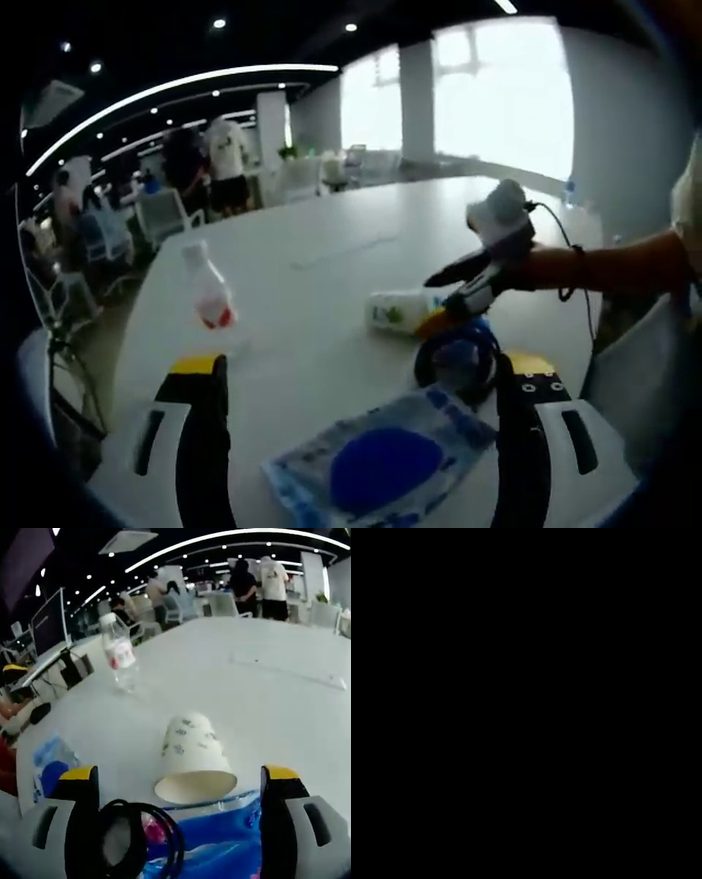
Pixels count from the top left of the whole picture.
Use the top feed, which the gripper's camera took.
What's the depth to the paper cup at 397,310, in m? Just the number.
0.298

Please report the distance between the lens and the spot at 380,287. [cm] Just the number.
43.1

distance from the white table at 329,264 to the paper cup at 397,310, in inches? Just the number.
10.0

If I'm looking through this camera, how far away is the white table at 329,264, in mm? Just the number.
517

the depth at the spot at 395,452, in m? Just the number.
0.163

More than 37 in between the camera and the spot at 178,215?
Yes.

